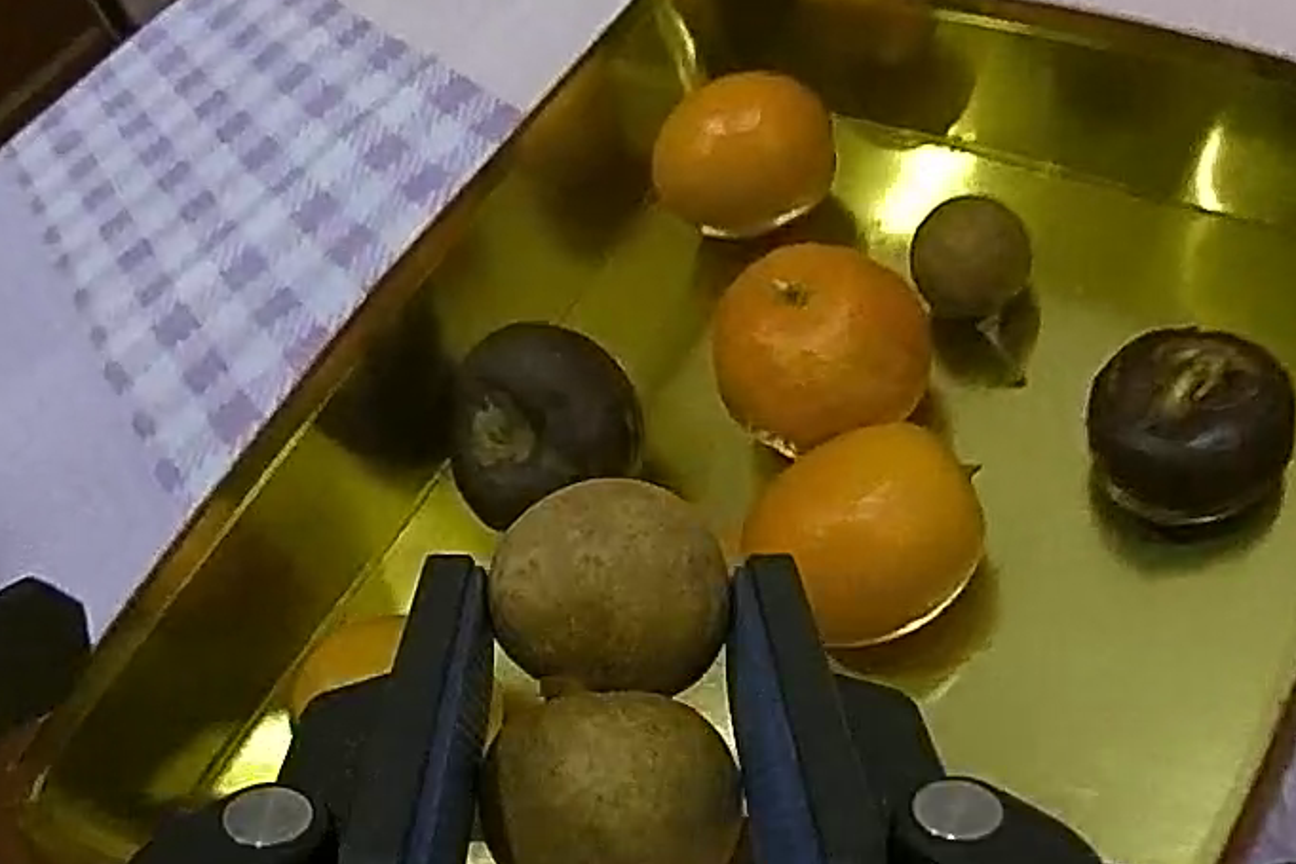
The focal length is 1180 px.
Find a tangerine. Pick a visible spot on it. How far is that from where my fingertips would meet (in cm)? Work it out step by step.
Where the fingertips would meet: pixel (615, 618), depth ≈ 12.9 cm
Tangerine: pixel (818, 335), depth ≈ 20.4 cm
Ahead = object depth − fingertip depth = 20.4 − 12.9 = 7.5 cm
Right of the fingertips ≈ 3.6 cm
Down from the fingertips ≈ -3.0 cm
Total distance = √(ahead² + right² + down²) = √(7.5² + 3.6² + (-3.0)²) = 8.8 cm
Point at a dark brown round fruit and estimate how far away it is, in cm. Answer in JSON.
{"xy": [1186, 413], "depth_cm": 17.7}
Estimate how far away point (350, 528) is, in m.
0.235
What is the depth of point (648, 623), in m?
0.111
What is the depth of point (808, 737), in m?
0.088
